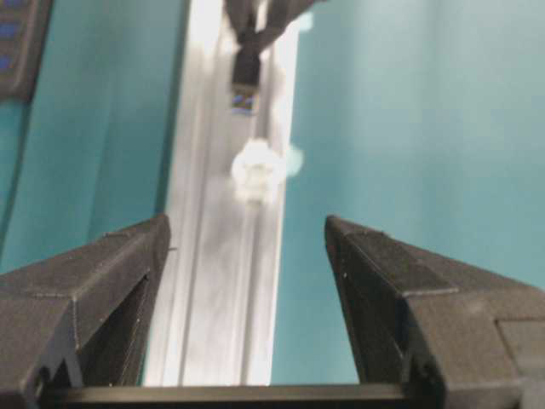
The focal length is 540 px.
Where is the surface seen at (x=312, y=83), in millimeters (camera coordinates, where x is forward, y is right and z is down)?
(324, 30, -70)

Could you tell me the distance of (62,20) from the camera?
1.054 ft

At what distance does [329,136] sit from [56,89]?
0.159 m

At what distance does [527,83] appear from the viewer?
337 mm

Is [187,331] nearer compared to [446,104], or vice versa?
[187,331]

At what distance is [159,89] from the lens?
1.033ft

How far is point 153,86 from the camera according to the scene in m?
0.315

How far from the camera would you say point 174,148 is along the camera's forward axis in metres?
0.285

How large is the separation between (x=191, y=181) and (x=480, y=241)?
0.549 ft

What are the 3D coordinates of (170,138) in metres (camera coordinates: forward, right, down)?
(0.308, -0.052, -0.035)

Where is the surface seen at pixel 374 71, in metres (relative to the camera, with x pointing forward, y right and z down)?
(0.330, 0.068, -0.079)

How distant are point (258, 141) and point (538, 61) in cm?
19.2

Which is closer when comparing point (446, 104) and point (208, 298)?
point (208, 298)

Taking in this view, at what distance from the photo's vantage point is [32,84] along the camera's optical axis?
1.012 ft

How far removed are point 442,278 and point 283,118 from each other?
0.217 m

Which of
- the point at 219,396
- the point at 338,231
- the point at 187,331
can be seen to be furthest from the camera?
the point at 187,331

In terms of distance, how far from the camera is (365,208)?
308mm

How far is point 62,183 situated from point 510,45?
285mm

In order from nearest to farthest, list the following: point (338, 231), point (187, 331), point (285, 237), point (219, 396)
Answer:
point (219, 396) → point (338, 231) → point (187, 331) → point (285, 237)

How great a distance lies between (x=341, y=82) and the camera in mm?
326

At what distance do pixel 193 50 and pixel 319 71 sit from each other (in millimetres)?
77

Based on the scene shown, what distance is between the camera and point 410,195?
312mm

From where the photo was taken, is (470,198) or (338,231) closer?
(338,231)
